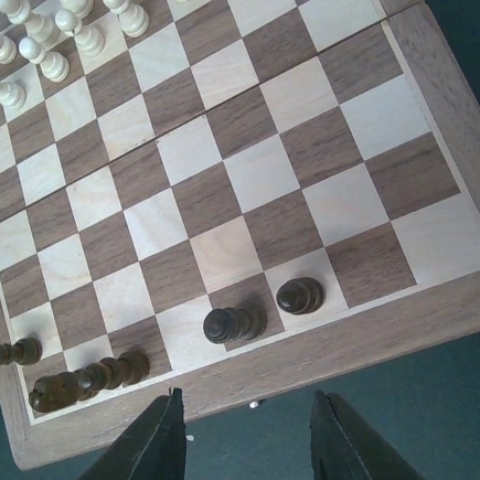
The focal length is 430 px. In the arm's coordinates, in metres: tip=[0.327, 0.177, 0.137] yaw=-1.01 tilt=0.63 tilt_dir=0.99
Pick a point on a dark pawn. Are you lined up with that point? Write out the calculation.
Dark pawn: pixel (299, 297)
Where the gripper would land, going straight down: (314, 365)
Gap right in the picture ≈ 0.001 m
Gap up in the picture ≈ 0.029 m
Picture right, in the arm's axes = (cos(yaw), sin(yaw)) = (cos(-1.01), sin(-1.01)) = (0.532, -0.847)
Picture up, in the arm's axes = (-sin(yaw), cos(yaw)) = (0.847, 0.532)
Move = gap right × picture right + gap up × picture up = 0.001 × (0.532, -0.847) + 0.029 × (0.847, 0.532) = (0.025, 0.015) m
New position = tip + move = (0.327, 0.177) + (0.025, 0.015) = (0.352, 0.192) m
Distance to move = √(0.025² + 0.015²) = 0.029 m
Lined up (within 0.02 m)? 0.029 ≥ 0.02, so no
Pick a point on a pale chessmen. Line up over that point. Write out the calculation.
Pale chessmen: pixel (54, 65)
Where the gripper would land, going straight down: (314, 365)
Gap right in the picture ≈ -0.143 m
Gap up in the picture ≈ 0.165 m
Picture right, in the arm's axes = (cos(yaw), sin(yaw)) = (cos(-1.01), sin(-1.01)) = (0.532, -0.847)
Picture up, in the arm's axes = (-sin(yaw), cos(yaw)) = (0.847, 0.532)
Move = gap right × picture right + gap up × picture up = -0.143 × (0.532, -0.847) + 0.165 × (0.847, 0.532) = (0.064, 0.209) m
New position = tip + move = (0.327, 0.177) + (0.064, 0.209) = (0.391, 0.386) m
Distance to move = √(0.064² + 0.209²) = 0.219 m
Already lined up (within 0.02 m)? 0.219 ≥ 0.02, so no
